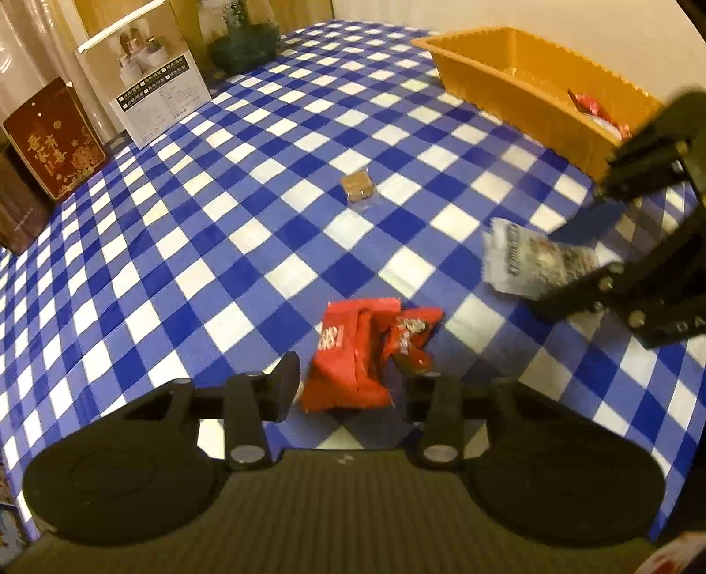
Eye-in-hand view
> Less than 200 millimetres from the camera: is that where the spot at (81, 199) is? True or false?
false
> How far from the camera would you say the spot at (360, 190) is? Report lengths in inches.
9.5 inches
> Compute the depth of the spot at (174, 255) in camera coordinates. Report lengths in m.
0.251 metres
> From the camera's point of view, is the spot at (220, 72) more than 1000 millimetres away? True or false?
false
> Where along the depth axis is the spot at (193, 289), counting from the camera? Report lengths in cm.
22.9 centimetres
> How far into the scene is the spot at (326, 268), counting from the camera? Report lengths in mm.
223 millimetres
